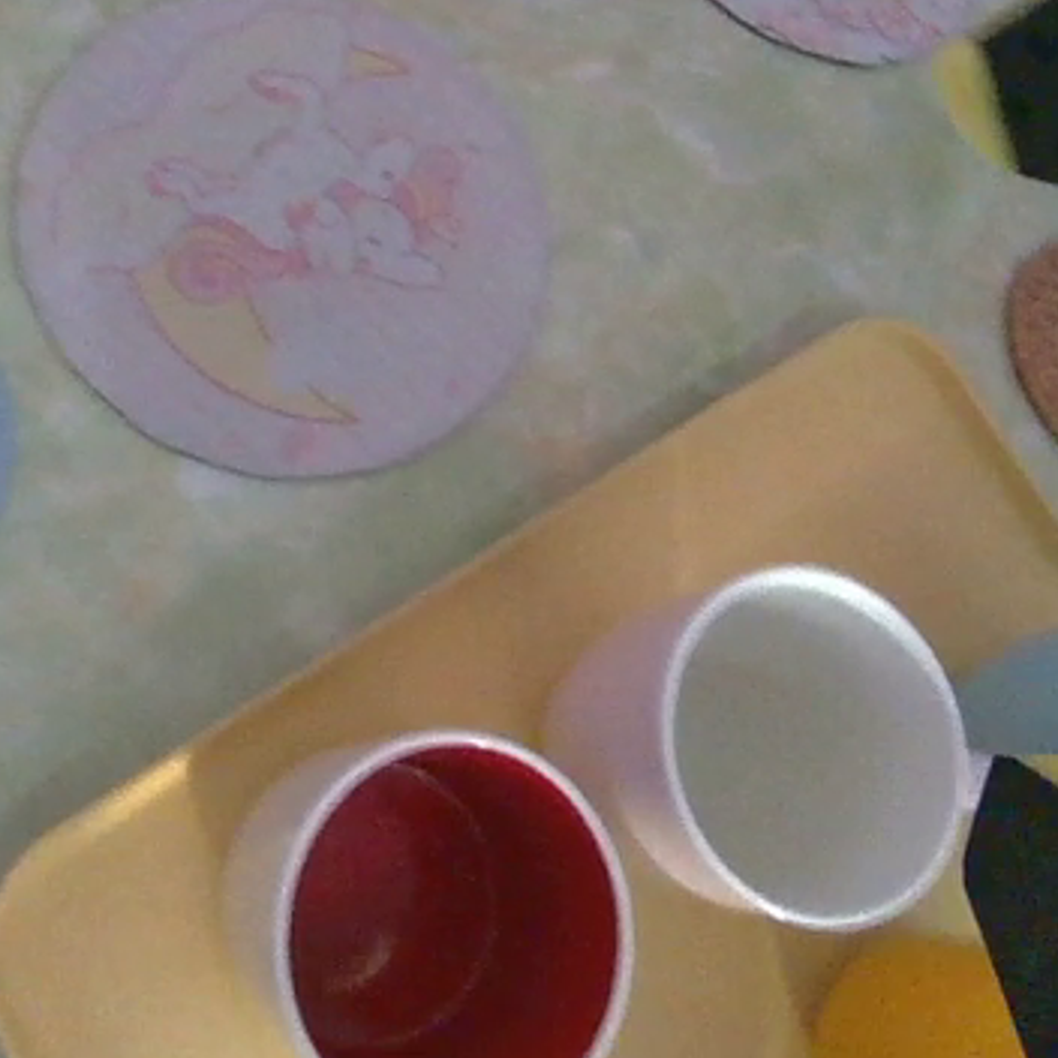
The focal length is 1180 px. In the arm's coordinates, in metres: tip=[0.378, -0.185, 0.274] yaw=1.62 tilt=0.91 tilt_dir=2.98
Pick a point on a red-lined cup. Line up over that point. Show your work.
Red-lined cup: at (422, 912)
Going straight down, the gripper lands at: (155, 799)
Offset right in the picture ≈ 0.076 m
Offset up in the picture ≈ -0.028 m
Picture right, in the arm's axes = (cos(yaw), sin(yaw)) = (cos(1.62), sin(1.62)) = (-0.049, 0.999)
Picture up, in the arm's axes = (-sin(yaw), cos(yaw)) = (-0.999, -0.049)
Move = offset right × picture right + offset up × picture up = 0.076 × (-0.049, 0.999) + (-0.028) × (-0.999, -0.049) = (0.024, 0.077) m
Goal = tip + move = (0.378, -0.185) + (0.024, 0.077) = (0.402, -0.108) m
Distance to move = √(0.024² + 0.077²) = 0.081 m
Lined up before moving (within 0.02 m)? 0.081 ≥ 0.02, so no
